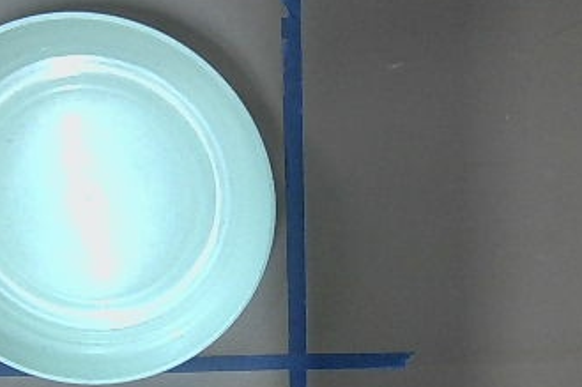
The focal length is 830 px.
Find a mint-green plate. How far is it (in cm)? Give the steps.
Location: (82, 197)
Endpoints: (83, 13), (83, 382)
Span in pixels = 382 − 13 = 369 px
Physical span ≈ 19.5 cm
Depth = focal length × physical span ÷ span in pixels = 830 × 19.5 ÷ 369 = 43.9 cm
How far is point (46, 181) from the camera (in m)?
0.43
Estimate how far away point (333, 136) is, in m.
0.42
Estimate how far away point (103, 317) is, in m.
0.46
